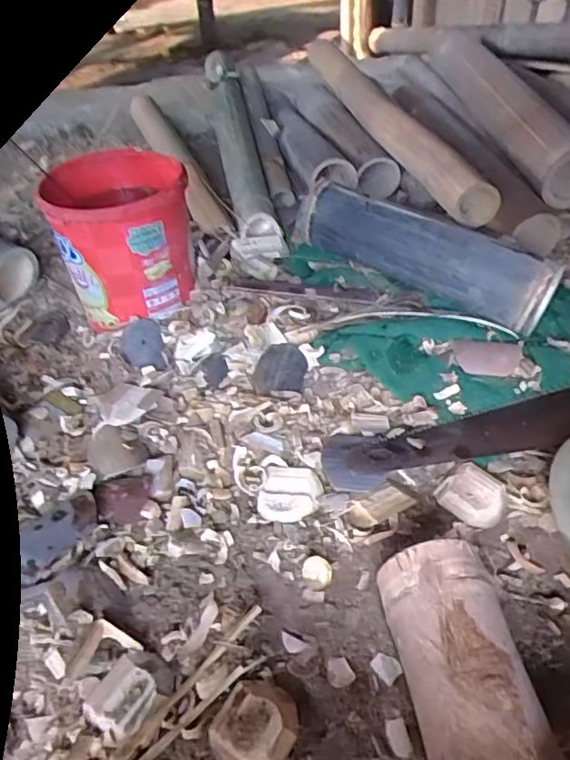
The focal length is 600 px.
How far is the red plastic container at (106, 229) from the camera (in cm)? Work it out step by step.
Endpoints: (115, 149), (115, 330)
True span ≈ 19.0 cm
Apparent span = 330 - 149 = 181 px
Depth = focal length · true span / apparent span = 600 · 19.0 / 181 = 63.0 cm
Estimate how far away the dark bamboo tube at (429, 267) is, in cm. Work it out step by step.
Endpoints: (304, 203), (549, 303)
True span ≈ 28.2 cm
Apparent span = √((549 - 304)² + (303 - 203)²) = 265 px
Depth = focal length · true span / apparent span = 600 · 28.2 / 265 = 63.8 cm
